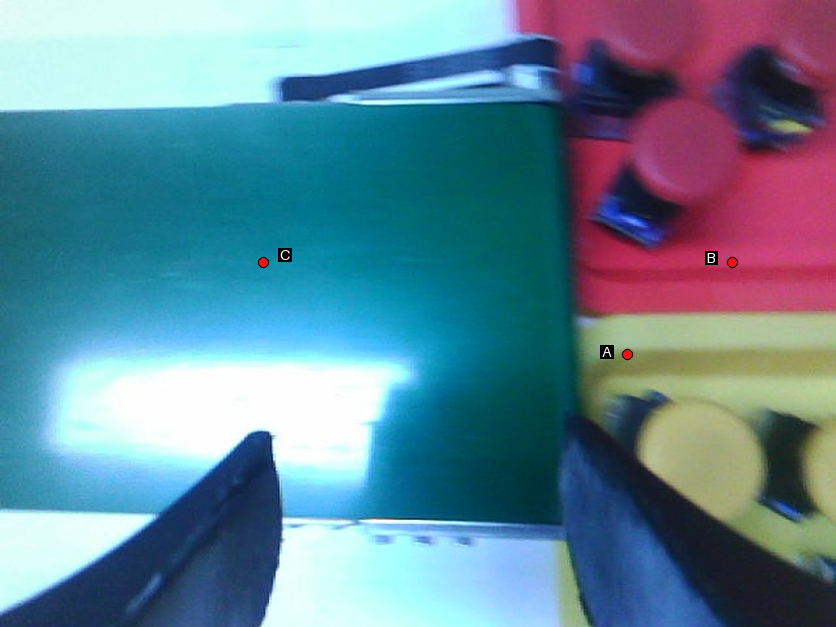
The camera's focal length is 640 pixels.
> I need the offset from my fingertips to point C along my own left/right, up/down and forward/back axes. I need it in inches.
Left 2.3 inches, up 0.0 inches and forward 4.9 inches.
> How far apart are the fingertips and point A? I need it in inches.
6.9 inches.
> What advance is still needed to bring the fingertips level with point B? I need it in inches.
7.4 inches.
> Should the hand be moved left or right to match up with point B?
Right.
